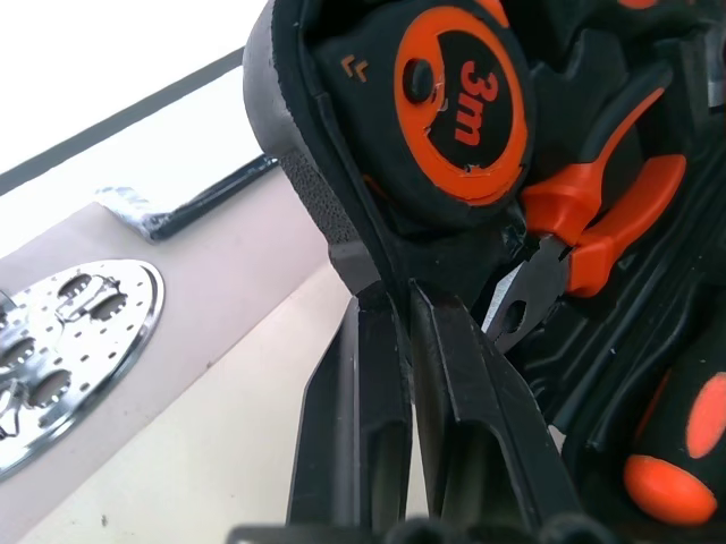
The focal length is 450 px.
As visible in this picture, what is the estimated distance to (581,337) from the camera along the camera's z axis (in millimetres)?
146

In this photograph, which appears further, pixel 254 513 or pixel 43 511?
pixel 43 511

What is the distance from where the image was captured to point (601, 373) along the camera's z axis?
143 millimetres

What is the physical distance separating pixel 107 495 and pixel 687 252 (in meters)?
0.26

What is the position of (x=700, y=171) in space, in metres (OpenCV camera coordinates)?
(0.133, -0.040, 0.174)

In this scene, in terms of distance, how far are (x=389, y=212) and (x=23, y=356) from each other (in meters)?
0.32

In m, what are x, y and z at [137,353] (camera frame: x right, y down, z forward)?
(-0.136, 0.049, 0.271)

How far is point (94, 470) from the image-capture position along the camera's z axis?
21.7 centimetres

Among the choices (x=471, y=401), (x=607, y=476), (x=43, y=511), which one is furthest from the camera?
(x=43, y=511)

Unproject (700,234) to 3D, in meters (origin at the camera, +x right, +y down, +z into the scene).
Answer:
(0.127, -0.015, 0.167)

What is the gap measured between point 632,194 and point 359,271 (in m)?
0.12

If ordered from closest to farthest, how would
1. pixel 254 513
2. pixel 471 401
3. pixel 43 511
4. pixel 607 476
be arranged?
pixel 471 401 → pixel 607 476 → pixel 254 513 → pixel 43 511

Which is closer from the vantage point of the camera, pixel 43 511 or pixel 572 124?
pixel 572 124

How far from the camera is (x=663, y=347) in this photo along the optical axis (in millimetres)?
147

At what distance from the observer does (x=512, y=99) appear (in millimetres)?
114

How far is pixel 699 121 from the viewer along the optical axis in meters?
0.17

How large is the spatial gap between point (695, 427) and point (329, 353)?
11.6 centimetres

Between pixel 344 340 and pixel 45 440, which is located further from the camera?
pixel 45 440

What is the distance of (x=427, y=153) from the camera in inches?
3.88

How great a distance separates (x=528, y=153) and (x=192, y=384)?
20.3cm

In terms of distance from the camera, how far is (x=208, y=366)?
0.802 feet

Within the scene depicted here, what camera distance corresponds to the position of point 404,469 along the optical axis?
0.06 metres

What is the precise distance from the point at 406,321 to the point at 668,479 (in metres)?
0.09
